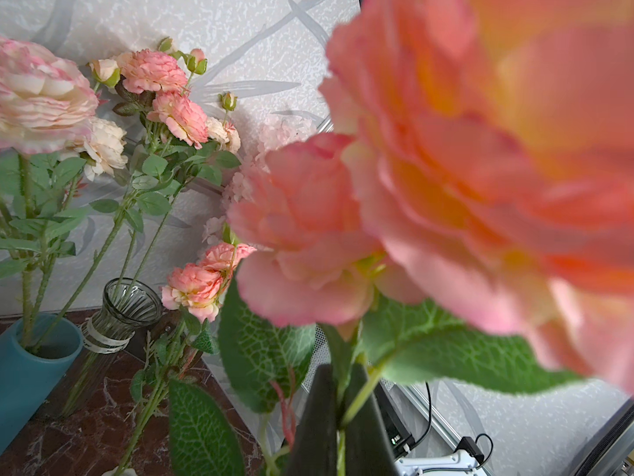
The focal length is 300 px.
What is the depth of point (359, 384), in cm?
7.9
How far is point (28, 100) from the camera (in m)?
0.172
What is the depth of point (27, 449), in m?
0.438
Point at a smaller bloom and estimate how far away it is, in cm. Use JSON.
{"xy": [152, 71], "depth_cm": 38.1}
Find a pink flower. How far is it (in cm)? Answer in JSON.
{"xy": [20, 100], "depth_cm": 17.0}
